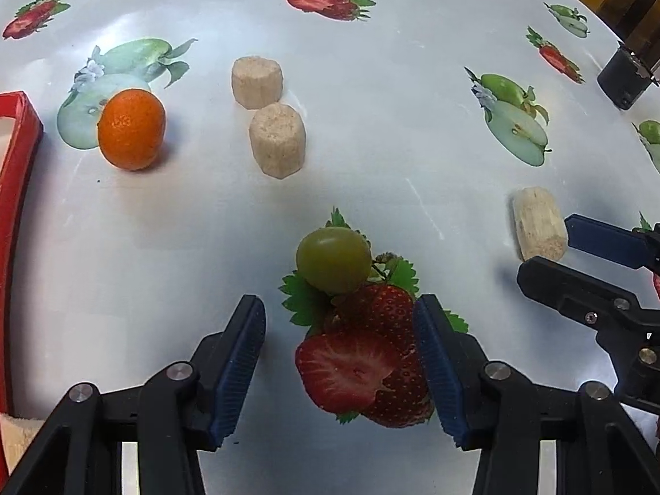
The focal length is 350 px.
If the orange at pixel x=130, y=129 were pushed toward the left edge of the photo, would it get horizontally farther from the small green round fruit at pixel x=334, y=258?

yes

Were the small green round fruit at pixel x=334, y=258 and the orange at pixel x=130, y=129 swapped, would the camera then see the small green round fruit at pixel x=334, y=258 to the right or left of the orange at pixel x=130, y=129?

left

